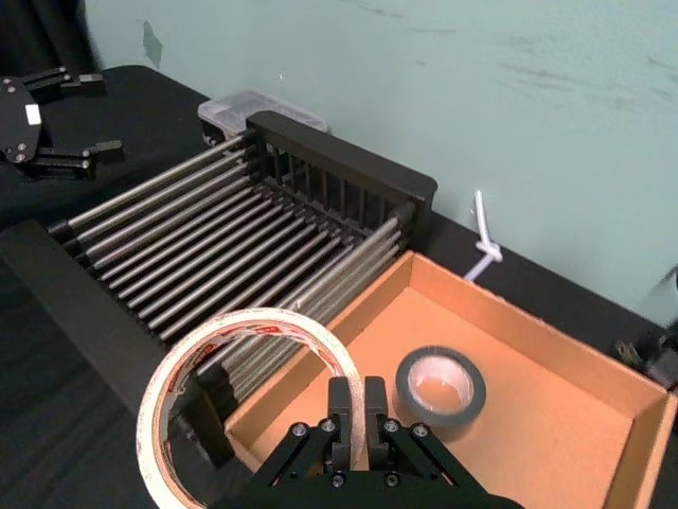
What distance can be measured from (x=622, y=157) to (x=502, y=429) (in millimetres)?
214

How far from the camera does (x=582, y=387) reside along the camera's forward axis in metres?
0.298

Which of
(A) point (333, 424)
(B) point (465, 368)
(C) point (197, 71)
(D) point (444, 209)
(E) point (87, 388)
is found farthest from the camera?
(C) point (197, 71)

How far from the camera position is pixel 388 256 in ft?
1.097

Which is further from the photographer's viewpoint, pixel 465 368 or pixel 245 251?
pixel 245 251

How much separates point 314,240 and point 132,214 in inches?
6.31

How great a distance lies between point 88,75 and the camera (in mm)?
361

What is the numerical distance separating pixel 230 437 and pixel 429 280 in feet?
0.638

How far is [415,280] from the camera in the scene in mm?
360

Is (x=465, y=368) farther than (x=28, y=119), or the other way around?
(x=28, y=119)

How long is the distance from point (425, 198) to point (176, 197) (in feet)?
0.778

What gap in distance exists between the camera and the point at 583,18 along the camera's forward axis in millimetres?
275

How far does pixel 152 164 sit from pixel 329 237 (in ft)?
0.902

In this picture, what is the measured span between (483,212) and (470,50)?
0.147 m

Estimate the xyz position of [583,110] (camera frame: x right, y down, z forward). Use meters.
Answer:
(0.178, -0.110, 0.304)

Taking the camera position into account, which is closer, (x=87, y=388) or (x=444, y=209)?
(x=87, y=388)

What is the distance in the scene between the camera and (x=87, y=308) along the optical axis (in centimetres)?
24.8

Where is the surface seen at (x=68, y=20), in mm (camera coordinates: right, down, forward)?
(-537, -472, 813)

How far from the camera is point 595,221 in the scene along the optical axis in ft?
1.114

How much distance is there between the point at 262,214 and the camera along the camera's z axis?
0.438 metres

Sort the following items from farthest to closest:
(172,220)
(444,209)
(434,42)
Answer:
1. (444,209)
2. (172,220)
3. (434,42)

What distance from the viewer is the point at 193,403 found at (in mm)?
206

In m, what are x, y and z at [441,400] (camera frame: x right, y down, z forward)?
(0.071, 0.099, 0.295)
